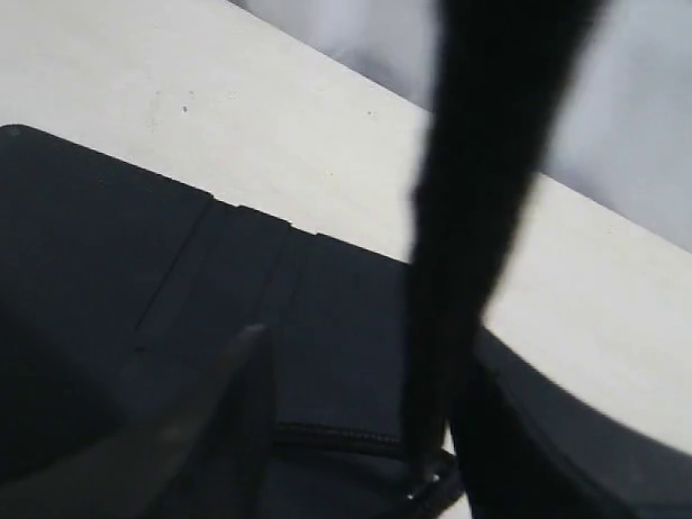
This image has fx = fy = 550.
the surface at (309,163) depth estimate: 15 inches
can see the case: 1
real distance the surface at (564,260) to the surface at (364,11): 10 inches
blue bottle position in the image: not found
